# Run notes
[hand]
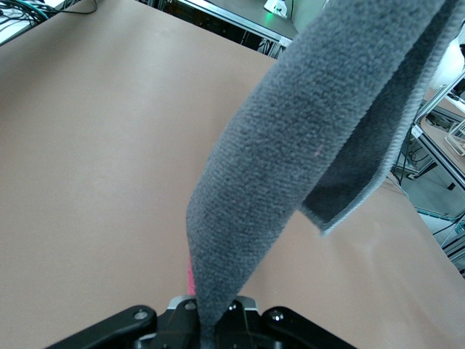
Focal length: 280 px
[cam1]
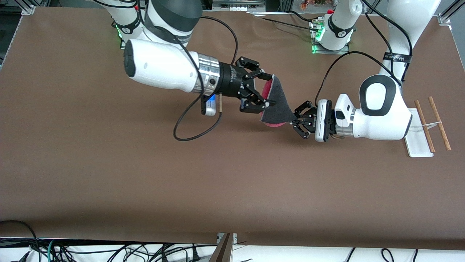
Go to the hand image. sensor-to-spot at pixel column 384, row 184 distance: 80.3 cm.
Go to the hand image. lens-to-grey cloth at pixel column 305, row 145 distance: 8.9 cm.
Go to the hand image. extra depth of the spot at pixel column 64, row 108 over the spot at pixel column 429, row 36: 43.0 cm.
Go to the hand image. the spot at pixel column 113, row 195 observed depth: 43.3 cm.
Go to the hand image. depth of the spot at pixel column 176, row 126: 61.2 cm.
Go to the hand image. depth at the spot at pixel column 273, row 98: 8.9 cm.
